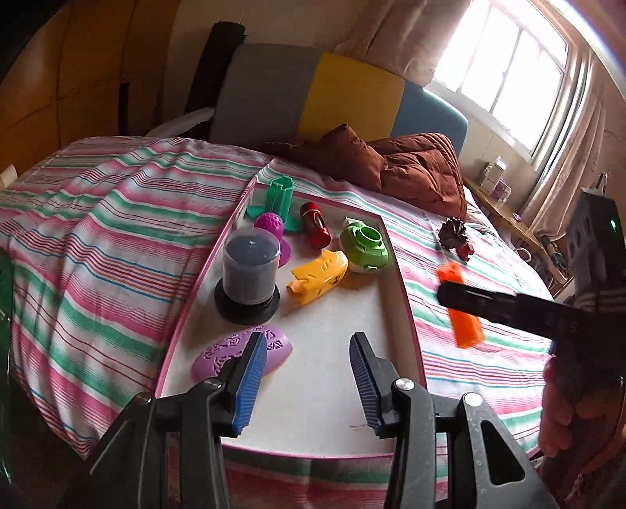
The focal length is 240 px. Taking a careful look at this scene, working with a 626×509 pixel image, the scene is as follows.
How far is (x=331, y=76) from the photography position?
0.730 m

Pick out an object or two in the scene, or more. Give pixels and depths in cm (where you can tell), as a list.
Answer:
- magenta dome (270,224)
- green tower (280,195): 25.8 cm
- clear dark-filled jar (250,270)
- red cylinder (314,224): 28.1 cm
- striped bedspread (97,219)
- pink-rimmed tray (402,274)

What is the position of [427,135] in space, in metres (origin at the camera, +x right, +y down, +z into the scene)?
(0.406, -0.467, 0.641)

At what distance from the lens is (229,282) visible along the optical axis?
0.567 ft

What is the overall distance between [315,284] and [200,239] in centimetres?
14.2

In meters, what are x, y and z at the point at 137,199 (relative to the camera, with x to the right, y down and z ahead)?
(-0.251, -0.110, 0.278)

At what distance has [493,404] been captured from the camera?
7.49 inches

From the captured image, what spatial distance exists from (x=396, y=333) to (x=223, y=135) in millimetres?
1043

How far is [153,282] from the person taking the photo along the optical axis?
0.653 ft

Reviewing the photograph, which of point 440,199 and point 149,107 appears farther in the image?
point 149,107

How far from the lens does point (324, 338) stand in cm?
20.4

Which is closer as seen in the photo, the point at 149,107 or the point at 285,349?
the point at 285,349

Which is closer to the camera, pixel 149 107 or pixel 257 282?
pixel 257 282

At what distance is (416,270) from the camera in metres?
0.326

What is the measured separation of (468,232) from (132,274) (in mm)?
672

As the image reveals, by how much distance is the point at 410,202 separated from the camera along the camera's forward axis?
0.494m

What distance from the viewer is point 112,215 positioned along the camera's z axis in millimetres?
239

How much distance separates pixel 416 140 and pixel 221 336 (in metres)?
0.778
